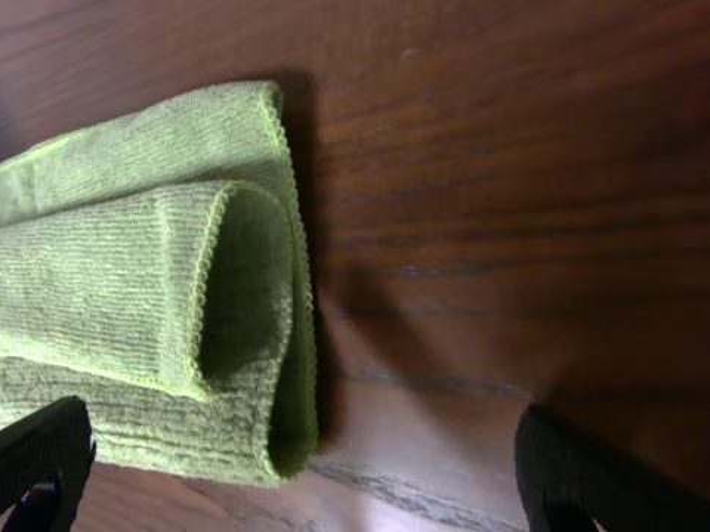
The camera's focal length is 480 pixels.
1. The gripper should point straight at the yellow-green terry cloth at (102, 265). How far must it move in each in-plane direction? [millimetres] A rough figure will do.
The lateral and vertical move bringing the gripper in line with the yellow-green terry cloth at (102, 265) is 65 mm to the left and 6 mm up.
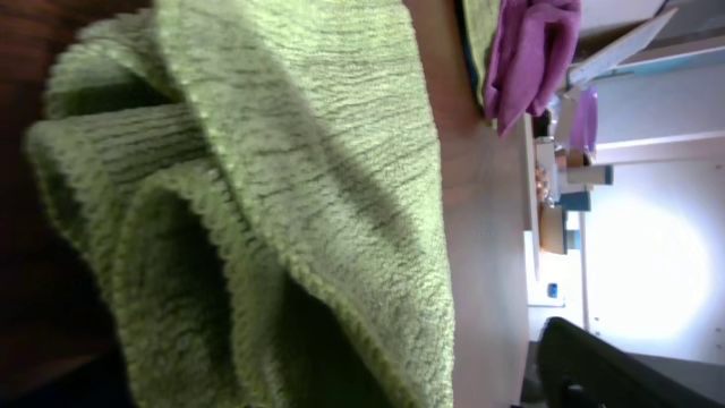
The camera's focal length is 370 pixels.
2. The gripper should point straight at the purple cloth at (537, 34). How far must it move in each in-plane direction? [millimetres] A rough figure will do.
The lateral and vertical move bringing the gripper in line with the purple cloth at (537, 34) is 170 mm to the right and 64 mm up.
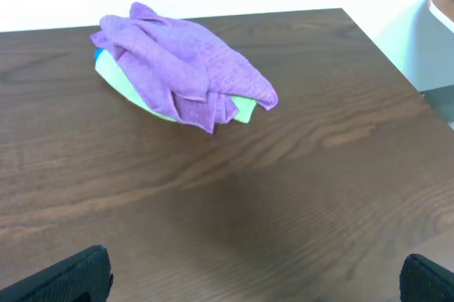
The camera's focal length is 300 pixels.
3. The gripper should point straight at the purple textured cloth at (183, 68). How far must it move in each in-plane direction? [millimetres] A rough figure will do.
The lateral and vertical move bringing the gripper in line with the purple textured cloth at (183, 68) is 88 mm to the left and 27 mm up.
